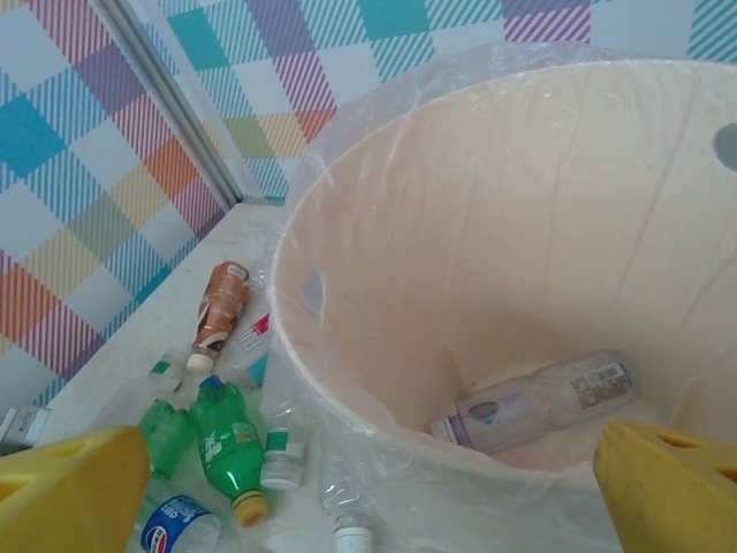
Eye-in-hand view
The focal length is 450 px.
1. If a bug swapped left and right in a detector, which object would it wrongly call the left one, the pale plastic bottle near [510, 414] or the green bottle near [232, 452]?
Options: the pale plastic bottle | the green bottle
the pale plastic bottle
2. Counting pixel columns from the left edge, does the pale plastic bottle near [510, 414] sit in a lower-numbered column than the green bottle near [232, 452]?
Options: yes | no
no
